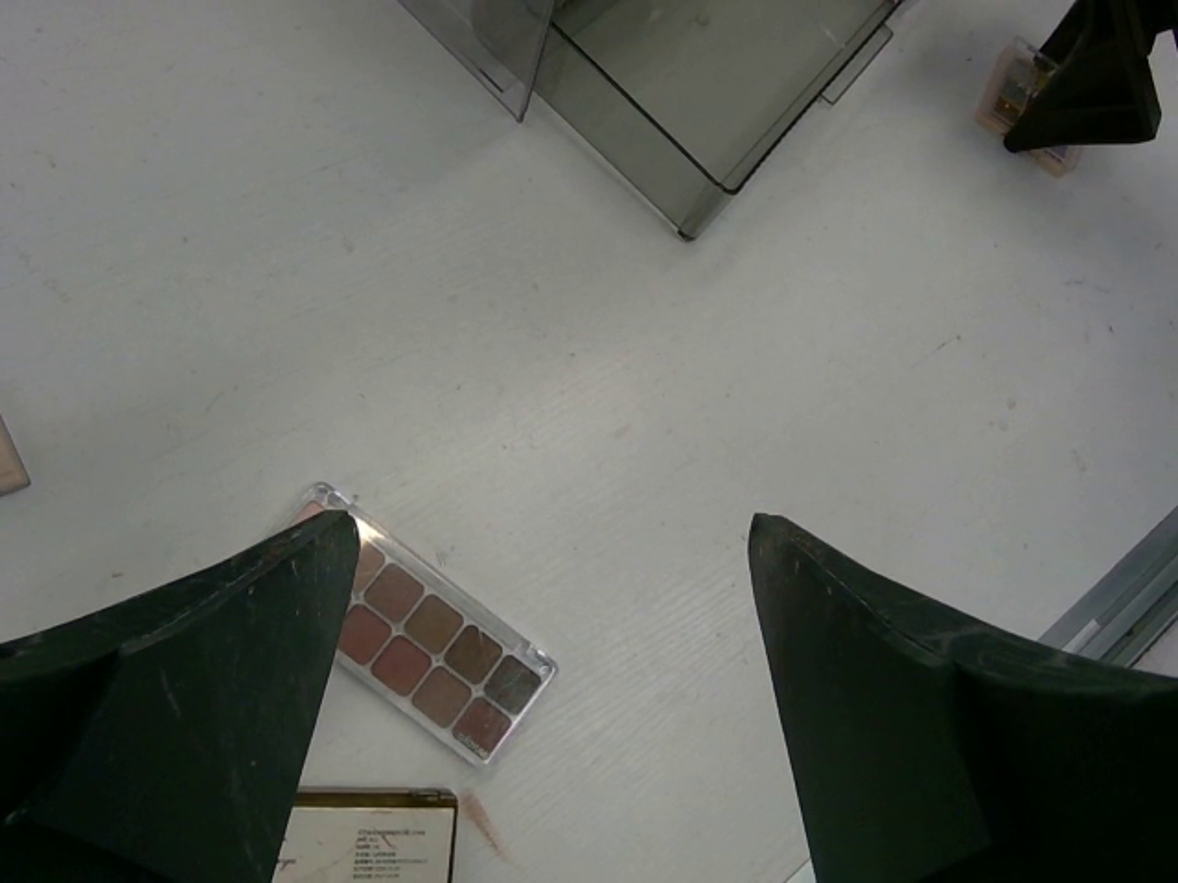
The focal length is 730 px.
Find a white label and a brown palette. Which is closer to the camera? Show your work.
White label: pixel (365, 837), depth ≈ 27.2 cm
Brown palette: pixel (431, 646), depth ≈ 29.9 cm
Comparison: 27.2 < 29.9
Closer: white label
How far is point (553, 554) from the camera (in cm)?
32.6
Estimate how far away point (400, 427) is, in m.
0.322
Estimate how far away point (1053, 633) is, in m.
0.381
